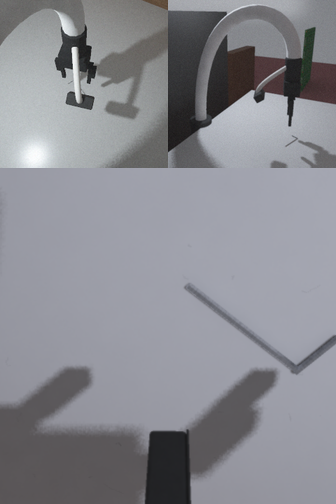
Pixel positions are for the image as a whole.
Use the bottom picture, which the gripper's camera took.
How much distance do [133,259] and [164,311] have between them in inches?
1.14

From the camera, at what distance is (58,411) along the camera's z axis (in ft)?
0.782

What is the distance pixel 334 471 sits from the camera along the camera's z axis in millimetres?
265

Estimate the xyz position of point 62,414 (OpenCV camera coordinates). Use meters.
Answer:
(-0.058, 0.042, 0.240)

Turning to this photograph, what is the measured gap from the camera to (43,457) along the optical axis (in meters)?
0.258

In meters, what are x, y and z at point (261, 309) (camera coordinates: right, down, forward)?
(0.043, -0.012, 0.204)

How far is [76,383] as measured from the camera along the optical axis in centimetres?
22.8

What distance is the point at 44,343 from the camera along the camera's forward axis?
215mm

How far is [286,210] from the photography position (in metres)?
0.179

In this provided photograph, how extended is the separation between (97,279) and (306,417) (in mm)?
136

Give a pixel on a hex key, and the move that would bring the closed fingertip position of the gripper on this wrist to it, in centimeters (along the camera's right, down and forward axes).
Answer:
[258,338], offset (0.2, -3.0, 8.1)

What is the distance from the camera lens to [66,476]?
267 millimetres

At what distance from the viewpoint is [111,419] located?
242 millimetres

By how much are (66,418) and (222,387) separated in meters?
0.087
